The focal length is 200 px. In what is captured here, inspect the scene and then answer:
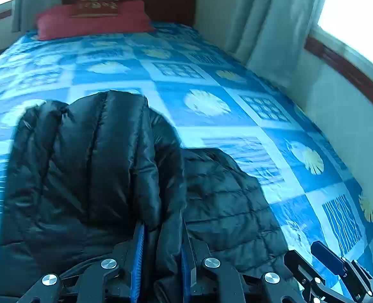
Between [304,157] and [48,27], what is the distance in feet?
5.004

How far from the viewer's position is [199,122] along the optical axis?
471 millimetres

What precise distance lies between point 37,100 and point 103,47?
51.1cm

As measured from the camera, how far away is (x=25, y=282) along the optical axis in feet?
0.354

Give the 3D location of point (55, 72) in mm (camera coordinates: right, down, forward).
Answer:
(-432, -292, 526)

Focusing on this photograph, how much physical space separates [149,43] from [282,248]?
1.053 meters

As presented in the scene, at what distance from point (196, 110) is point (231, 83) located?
1.009 feet

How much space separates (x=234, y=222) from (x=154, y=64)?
632mm

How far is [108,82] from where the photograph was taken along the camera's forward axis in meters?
0.514

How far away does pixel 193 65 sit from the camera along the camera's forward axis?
76.8 centimetres

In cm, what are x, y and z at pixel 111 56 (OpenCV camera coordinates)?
(-28.2, -39.2, 68.4)

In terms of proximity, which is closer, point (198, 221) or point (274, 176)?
point (198, 221)

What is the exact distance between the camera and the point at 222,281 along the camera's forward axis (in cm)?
6.0

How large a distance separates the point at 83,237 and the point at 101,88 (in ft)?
1.446

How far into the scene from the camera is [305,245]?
297 millimetres

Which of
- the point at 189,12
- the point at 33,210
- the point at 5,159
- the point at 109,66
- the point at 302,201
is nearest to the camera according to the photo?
the point at 33,210

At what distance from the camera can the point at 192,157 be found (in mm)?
312

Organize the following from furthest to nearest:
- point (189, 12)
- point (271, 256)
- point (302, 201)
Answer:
point (189, 12)
point (302, 201)
point (271, 256)

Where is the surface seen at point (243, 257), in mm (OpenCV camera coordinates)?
(76, 129, 214)

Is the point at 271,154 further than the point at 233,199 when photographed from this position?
Yes

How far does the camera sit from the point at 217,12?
3.818 ft

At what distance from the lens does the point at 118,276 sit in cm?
6.3
